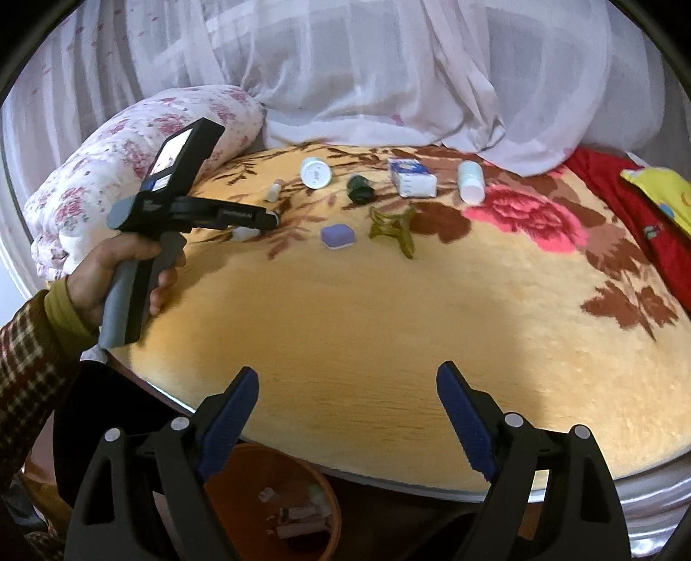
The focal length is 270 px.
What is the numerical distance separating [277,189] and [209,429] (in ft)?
1.263

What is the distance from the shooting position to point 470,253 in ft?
0.841

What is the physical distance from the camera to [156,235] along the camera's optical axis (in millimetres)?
169

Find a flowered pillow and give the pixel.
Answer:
[108, 173]

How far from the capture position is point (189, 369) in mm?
167

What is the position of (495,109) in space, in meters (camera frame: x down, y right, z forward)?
(-0.387, 0.298, 0.371)

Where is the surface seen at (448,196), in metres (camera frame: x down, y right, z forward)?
(-0.149, 0.144, 0.344)

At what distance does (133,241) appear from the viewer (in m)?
0.151

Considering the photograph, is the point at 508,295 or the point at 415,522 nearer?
the point at 508,295

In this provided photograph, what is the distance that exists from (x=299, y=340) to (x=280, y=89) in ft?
2.325

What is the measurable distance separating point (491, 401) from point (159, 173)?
0.889 feet

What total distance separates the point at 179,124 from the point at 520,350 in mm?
646

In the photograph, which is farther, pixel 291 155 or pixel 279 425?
pixel 291 155

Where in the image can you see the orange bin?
(229, 518)

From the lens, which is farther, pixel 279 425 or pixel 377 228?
pixel 377 228

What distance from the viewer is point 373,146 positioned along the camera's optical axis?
0.528 m

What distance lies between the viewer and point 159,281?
192 millimetres

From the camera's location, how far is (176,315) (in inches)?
7.78

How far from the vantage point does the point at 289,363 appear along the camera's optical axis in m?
0.152

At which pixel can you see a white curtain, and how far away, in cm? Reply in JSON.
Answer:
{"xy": [367, 86], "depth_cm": 46.5}
